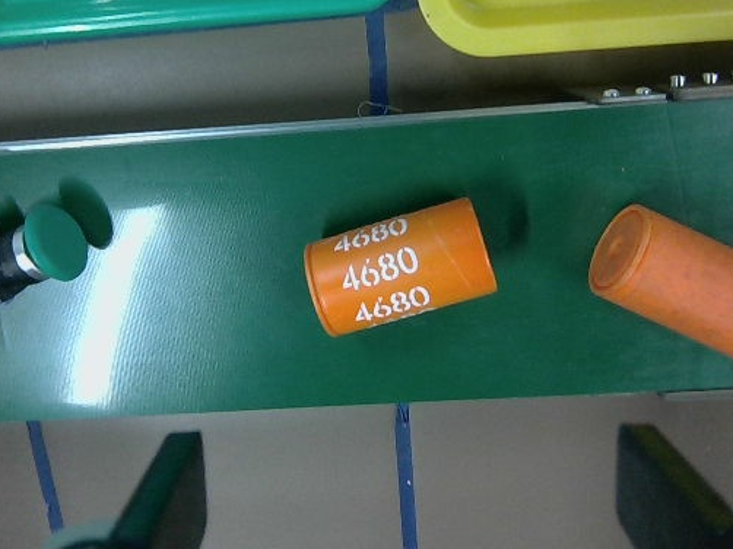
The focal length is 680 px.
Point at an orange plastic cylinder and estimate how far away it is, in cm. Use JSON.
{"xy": [656, 267], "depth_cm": 29.8}
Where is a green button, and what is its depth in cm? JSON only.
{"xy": [56, 246], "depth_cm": 32.6}
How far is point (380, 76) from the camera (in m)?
0.38
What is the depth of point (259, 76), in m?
0.39
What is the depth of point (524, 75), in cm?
37.9
